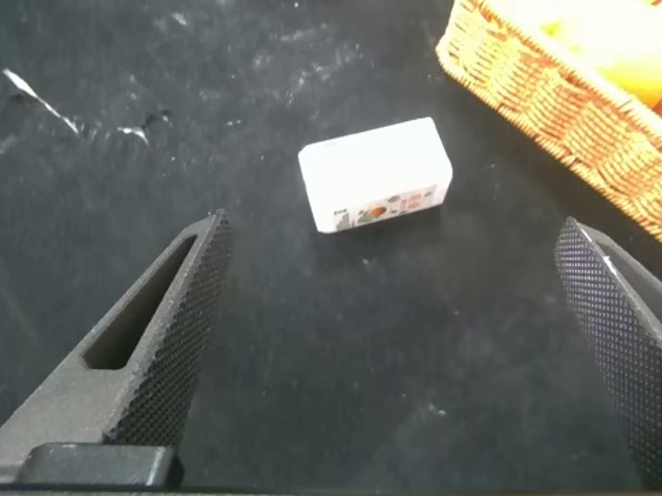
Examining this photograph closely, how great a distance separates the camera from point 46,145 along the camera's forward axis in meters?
0.304

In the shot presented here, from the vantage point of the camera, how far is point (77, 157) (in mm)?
300

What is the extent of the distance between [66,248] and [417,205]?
21.3cm

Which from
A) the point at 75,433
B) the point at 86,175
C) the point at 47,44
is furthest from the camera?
the point at 47,44

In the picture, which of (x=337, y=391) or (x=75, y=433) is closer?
(x=75, y=433)

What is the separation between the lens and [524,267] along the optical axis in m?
0.269

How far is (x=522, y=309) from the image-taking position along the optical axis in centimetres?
26.0

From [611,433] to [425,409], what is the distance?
104 mm

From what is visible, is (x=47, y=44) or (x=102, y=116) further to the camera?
(x=47, y=44)

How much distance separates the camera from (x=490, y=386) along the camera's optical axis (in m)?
0.245

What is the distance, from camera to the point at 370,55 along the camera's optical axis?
32.8cm

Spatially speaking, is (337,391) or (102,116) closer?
(337,391)

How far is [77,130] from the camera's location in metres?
0.308

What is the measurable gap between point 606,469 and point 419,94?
259mm

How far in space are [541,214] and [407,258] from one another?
0.094 meters

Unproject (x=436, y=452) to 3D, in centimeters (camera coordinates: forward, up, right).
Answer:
(23.4, -10.9, 5.7)

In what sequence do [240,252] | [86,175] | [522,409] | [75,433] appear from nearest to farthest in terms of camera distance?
[75,433] < [522,409] < [240,252] < [86,175]

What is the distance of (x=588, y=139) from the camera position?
0.269 metres

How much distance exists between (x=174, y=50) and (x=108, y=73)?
48mm

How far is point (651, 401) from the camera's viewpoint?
0.082 metres

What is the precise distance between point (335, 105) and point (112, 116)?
0.151 m

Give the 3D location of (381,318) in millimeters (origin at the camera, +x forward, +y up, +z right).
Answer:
(260, -41, 30)

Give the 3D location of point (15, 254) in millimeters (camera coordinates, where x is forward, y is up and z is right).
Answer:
(278, -4, -188)
